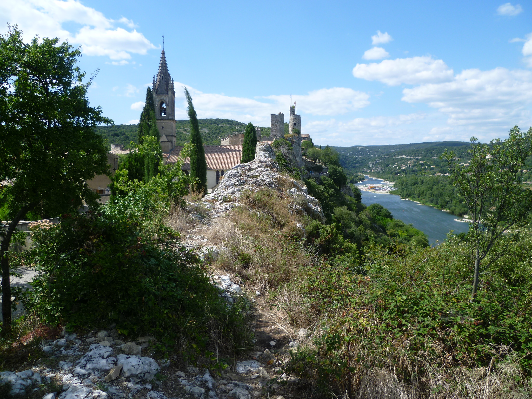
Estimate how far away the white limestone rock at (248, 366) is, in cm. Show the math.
Endpoints: (236, 369), (260, 363)
True span ≈ 24.8 cm
Span in the image = √((260 − 236)² + (369 − 363)²) = 25 px
Focal length ≈ 300 px
Depth = focal length × true span ÷ span in the image = 300 × 24.8 ÷ 25 = 297.6 cm
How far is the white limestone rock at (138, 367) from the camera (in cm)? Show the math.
Endpoints: (117, 363), (160, 369)
True span ≈ 33.6 cm
Span in the image = √((160 − 117)² + (369 − 363)²) = 43 px
Depth = focal length × true span ÷ span in the image = 300 × 33.6 ÷ 43 = 234.4 cm
